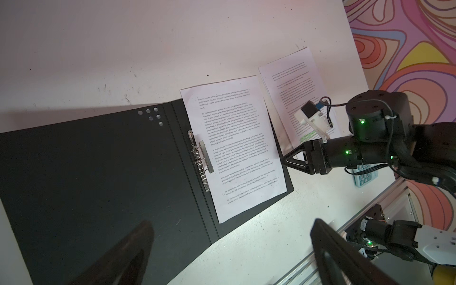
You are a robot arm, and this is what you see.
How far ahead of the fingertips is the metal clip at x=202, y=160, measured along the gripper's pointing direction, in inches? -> About 9.5in
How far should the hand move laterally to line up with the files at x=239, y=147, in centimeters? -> Right 3.0cm
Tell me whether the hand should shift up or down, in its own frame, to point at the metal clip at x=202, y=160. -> Down
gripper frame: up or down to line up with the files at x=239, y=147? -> Down
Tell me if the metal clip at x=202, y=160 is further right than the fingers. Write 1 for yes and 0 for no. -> 0
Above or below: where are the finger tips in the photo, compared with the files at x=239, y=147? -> Below
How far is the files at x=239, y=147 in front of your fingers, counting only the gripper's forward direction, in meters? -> About 0.285m
